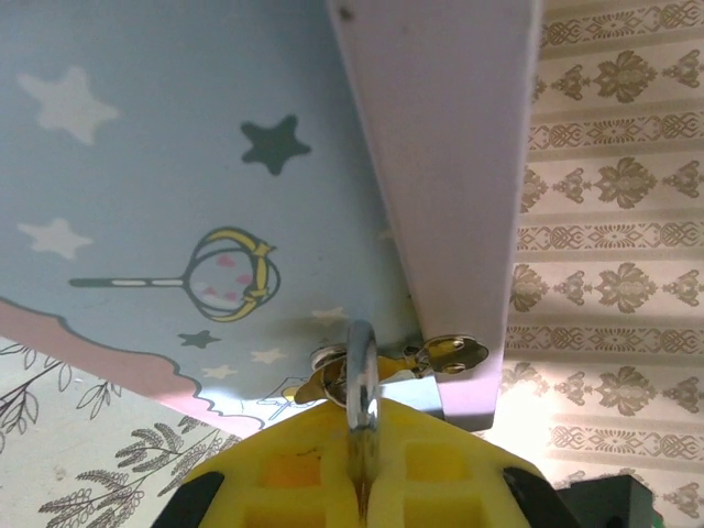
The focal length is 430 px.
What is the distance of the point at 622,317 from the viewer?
1.893ft

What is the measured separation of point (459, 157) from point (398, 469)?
0.154 ft

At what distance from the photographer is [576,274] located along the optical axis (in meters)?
0.590

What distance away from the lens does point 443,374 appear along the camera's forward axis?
9.2cm

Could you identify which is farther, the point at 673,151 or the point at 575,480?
the point at 575,480

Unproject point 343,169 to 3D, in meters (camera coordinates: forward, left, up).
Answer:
(0.045, 0.001, 0.010)

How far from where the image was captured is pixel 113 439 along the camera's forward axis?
0.122 metres

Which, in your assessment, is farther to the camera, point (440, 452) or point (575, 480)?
point (575, 480)

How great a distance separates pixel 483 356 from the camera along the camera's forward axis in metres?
0.084

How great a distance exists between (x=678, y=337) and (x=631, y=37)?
1.316 ft

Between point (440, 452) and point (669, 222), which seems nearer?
point (440, 452)

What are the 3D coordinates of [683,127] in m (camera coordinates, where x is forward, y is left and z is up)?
(0.551, -0.426, 0.179)

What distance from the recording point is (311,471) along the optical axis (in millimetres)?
69

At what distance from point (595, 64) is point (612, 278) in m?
0.292

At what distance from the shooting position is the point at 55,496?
0.344ft

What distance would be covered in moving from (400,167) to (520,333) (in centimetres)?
62.4

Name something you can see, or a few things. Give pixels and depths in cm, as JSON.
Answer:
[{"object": "hasp", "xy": [451, 354], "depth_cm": 8.2}]

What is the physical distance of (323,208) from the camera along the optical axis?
4.9cm
